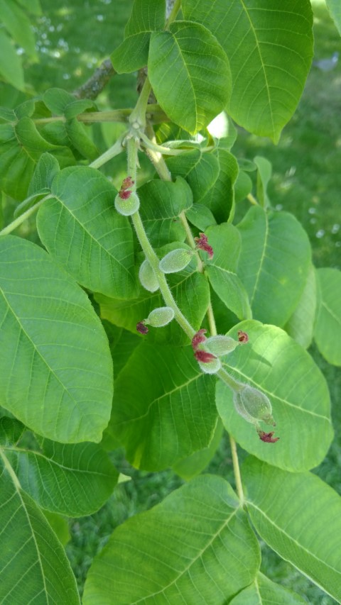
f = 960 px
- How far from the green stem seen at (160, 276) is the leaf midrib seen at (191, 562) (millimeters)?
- It comes to 112 millimeters.
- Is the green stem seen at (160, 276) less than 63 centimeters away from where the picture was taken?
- Yep.
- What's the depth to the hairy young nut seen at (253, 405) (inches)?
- Roughly 11.9 inches.
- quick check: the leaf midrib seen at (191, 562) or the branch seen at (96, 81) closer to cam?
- Pretty sure it's the leaf midrib.
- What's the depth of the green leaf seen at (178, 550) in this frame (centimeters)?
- Around 36.3 centimeters.
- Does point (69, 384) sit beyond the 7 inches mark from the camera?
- Yep.
